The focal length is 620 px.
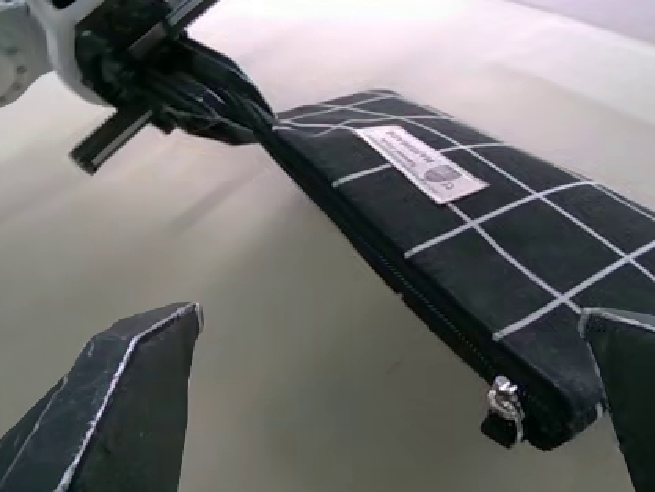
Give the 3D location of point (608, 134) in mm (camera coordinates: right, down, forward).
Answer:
(122, -48, 265)

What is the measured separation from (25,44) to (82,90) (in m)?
0.035

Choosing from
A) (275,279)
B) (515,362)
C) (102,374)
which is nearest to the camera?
(102,374)

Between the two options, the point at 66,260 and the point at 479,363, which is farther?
the point at 66,260

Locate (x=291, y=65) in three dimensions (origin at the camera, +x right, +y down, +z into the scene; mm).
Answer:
(-21, -108, 375)

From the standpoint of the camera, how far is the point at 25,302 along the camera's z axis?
31.2 cm

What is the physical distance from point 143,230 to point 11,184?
124mm

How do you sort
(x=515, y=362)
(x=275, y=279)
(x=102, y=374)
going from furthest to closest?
1. (x=275, y=279)
2. (x=515, y=362)
3. (x=102, y=374)

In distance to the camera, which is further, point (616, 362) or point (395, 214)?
point (395, 214)

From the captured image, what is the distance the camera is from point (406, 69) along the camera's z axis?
0.338 metres

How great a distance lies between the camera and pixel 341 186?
0.694ft

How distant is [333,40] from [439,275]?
247 millimetres

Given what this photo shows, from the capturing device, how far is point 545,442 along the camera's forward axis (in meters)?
0.145

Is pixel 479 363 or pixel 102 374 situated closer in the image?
pixel 102 374

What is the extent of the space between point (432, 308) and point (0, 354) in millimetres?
223

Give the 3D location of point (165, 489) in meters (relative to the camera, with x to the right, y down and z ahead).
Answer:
(-0.020, 0.030, 0.077)

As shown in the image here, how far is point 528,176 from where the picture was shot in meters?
0.230

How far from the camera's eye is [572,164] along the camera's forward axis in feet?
0.843

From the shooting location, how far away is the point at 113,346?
76mm

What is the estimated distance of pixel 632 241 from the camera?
0.201 m

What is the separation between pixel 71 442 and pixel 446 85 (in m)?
0.290

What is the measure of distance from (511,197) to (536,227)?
1.8 centimetres

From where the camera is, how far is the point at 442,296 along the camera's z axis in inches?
6.79
